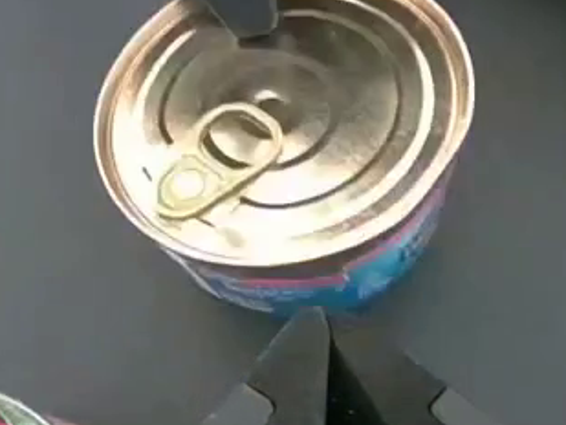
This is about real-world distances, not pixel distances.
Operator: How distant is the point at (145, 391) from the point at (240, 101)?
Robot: My estimate is 80 mm.
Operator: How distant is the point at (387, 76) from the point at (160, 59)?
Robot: My estimate is 54 mm.
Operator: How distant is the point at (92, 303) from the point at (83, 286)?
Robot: My estimate is 7 mm.
